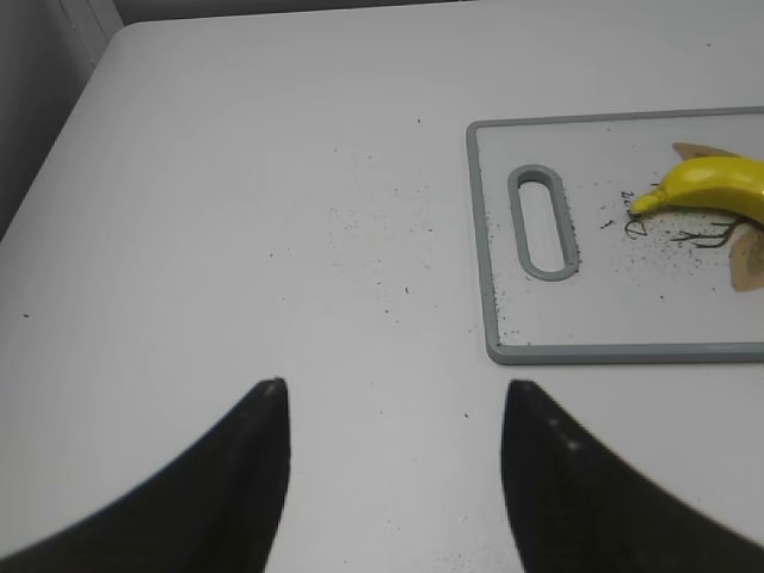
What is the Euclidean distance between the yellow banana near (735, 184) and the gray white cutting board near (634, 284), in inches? 3.9 inches
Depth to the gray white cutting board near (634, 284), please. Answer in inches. 15.2 inches
